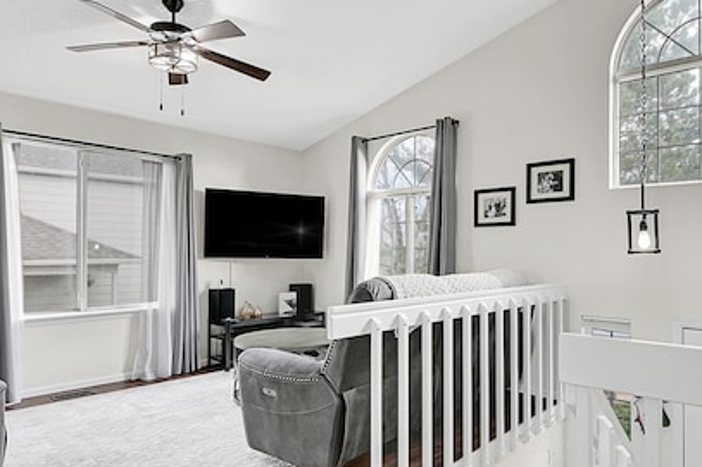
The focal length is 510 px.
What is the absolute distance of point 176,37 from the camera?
3315 mm

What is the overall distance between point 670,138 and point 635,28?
905 mm

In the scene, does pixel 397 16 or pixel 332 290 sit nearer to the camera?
pixel 397 16

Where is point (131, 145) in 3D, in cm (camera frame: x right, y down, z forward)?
(-212, -86, 554)

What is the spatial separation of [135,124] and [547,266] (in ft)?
13.9

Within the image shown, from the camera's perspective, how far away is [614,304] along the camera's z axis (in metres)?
3.48

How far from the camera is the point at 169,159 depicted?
5.74 meters

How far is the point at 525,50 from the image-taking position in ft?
13.8

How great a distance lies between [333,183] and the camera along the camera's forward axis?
20.6ft

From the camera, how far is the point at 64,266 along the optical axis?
5265 mm

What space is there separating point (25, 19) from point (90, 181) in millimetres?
1811

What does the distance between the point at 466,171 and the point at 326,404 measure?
2.64 metres

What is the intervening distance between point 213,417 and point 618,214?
3429 millimetres

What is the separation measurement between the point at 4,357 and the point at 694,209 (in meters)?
5.46

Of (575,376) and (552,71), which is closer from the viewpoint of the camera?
(575,376)

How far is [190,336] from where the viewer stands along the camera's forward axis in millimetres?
5666

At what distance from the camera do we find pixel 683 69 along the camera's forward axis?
337 centimetres

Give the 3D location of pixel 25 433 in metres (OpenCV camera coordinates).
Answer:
(-2.25, 1.42, 3.95)

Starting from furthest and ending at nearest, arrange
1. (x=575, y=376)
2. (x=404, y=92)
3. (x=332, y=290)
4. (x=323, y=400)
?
(x=332, y=290), (x=404, y=92), (x=323, y=400), (x=575, y=376)

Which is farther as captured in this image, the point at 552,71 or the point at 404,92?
the point at 404,92

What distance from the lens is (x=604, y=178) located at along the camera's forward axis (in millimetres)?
3615

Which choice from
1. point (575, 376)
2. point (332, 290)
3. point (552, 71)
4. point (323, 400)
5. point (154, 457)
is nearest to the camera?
point (575, 376)

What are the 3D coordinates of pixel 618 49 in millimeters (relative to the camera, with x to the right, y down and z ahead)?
(2029, -1400, 3677)
